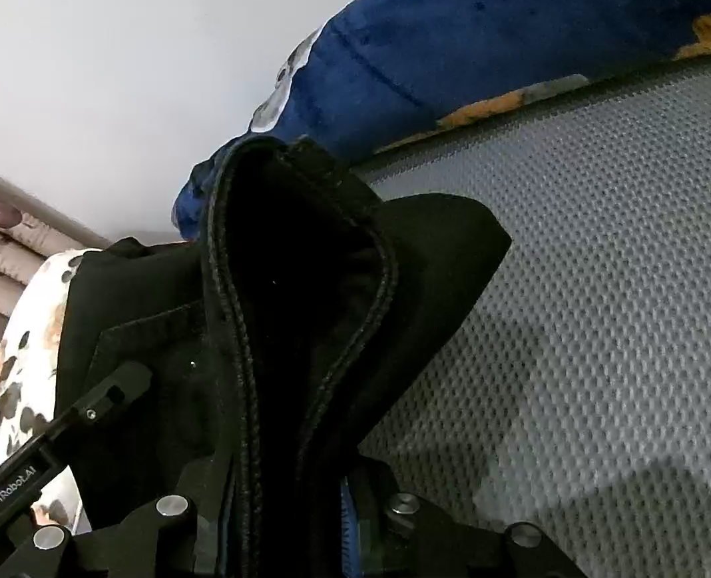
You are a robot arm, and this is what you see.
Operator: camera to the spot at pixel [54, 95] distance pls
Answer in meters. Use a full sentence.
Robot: The spot at pixel [54, 95] is at a depth of 0.45m.
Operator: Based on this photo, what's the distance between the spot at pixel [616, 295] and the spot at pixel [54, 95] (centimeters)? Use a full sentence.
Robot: In the real scene, the spot at pixel [616, 295] and the spot at pixel [54, 95] are separated by 71cm, point to point.
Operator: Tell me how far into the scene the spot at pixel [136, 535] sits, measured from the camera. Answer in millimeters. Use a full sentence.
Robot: The camera is separated from the spot at pixel [136, 535] by 58mm.
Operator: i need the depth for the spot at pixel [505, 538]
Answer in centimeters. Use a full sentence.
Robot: The estimated depth of the spot at pixel [505, 538] from the camera is 7cm.
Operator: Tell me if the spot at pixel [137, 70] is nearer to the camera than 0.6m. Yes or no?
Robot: yes
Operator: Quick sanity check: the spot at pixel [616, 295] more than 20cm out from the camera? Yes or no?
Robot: no
